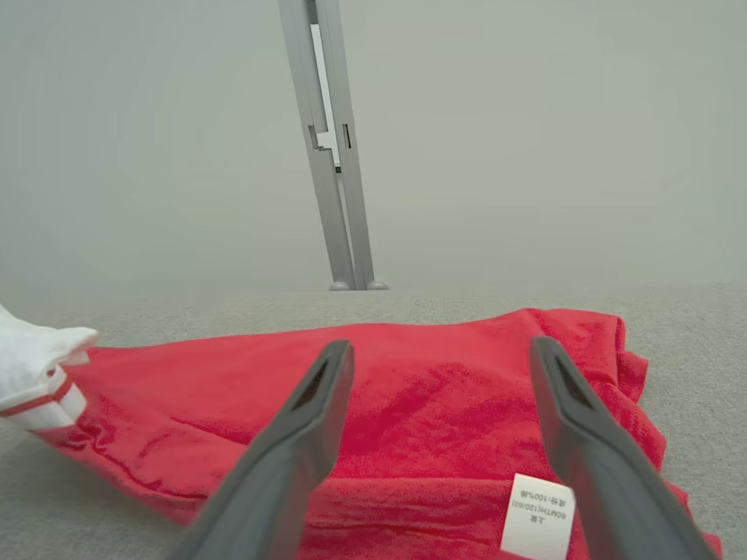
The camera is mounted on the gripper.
The label at pixel (538, 520) is approximately 1.1 inches in width.
Given the label at pixel (538, 520) and the red cloth at pixel (426, 417), the farther one from the lens is the red cloth.
